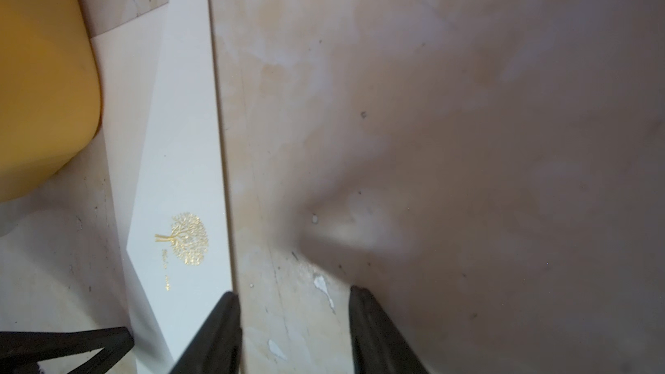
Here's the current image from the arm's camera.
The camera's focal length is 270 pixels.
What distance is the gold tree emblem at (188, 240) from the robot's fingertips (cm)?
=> Approx. 7.9 centimetres.
